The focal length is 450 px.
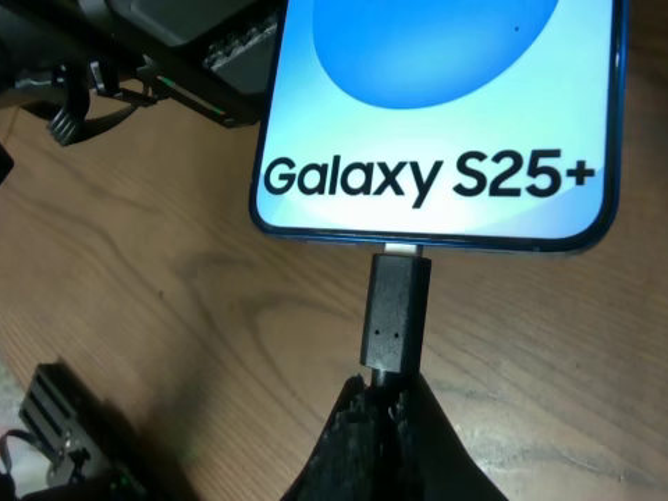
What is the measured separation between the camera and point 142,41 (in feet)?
0.367

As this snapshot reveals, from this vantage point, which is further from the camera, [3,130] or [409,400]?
[3,130]

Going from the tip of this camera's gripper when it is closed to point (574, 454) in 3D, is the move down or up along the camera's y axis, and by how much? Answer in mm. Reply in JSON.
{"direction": "down", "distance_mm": 71}

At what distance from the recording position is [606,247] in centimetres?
23.1

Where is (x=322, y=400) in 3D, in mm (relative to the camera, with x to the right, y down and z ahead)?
(-8, 104, 315)

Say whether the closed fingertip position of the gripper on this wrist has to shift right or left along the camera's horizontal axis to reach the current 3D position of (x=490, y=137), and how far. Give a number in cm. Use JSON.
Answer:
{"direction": "right", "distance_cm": 2.1}

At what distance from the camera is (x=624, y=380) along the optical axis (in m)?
0.216

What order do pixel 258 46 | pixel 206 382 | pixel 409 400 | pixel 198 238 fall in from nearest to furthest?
pixel 409 400
pixel 258 46
pixel 206 382
pixel 198 238

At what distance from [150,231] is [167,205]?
33mm

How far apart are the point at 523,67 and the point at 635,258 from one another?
194 millimetres

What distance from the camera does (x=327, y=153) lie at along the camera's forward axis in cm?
9.5

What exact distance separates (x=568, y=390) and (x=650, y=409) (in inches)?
1.49

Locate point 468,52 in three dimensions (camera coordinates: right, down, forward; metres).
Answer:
(0.025, -0.037, 0.083)

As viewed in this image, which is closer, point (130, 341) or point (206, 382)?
point (206, 382)

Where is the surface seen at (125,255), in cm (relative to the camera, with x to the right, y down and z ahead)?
(-21.2, 0.5, 48.1)

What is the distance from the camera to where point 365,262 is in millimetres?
315

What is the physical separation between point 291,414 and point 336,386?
44mm

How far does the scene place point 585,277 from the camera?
0.235 m

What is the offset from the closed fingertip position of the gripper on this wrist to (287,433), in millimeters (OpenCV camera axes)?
(-41, 97, 233)

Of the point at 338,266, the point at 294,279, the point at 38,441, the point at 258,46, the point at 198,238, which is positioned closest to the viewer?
the point at 258,46

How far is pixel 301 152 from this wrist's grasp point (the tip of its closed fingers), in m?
0.058

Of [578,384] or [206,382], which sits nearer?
[578,384]

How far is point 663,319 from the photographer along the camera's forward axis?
21.1 cm

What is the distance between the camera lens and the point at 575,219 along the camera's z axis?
70 mm

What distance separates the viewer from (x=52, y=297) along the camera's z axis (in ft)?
1.812

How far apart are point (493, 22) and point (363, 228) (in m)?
0.045

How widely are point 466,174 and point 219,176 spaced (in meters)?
0.366
